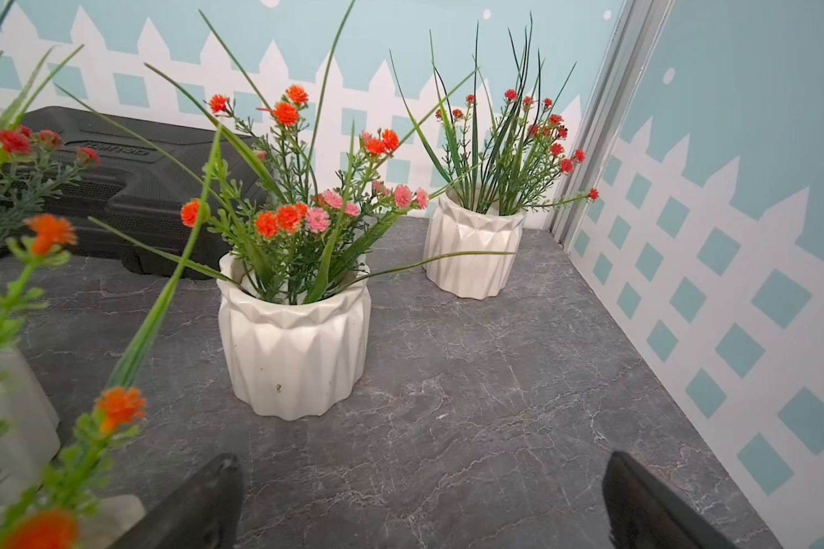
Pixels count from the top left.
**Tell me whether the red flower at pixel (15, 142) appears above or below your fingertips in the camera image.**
Above.

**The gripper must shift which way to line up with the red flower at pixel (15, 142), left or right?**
Left.

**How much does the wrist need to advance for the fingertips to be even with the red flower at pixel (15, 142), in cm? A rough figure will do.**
7 centimetres.

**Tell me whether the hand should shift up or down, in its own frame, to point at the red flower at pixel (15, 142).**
Up.

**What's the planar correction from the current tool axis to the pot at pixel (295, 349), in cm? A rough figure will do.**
Left by 7 centimetres; down by 4 centimetres.

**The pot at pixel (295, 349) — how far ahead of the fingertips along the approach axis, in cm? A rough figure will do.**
10 centimetres.

